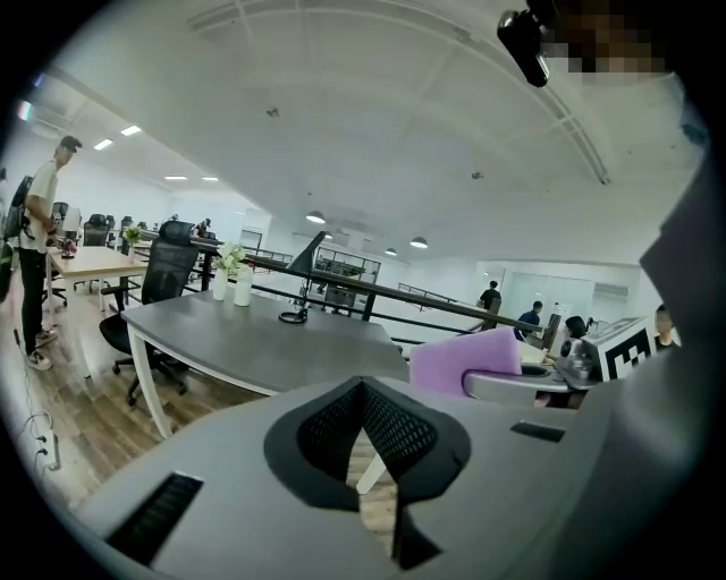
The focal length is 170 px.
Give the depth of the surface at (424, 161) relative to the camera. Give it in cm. 273 centimetres
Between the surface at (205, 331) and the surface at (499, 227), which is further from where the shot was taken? The surface at (499, 227)
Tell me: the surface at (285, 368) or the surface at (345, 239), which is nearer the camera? The surface at (285, 368)
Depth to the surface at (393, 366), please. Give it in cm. 67 centimetres
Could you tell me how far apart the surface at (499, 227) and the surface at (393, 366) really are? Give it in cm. 462 centimetres
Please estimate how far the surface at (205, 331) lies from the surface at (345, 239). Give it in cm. 725 centimetres
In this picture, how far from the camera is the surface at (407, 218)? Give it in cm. 500 centimetres
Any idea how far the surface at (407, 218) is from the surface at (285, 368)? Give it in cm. 544 centimetres
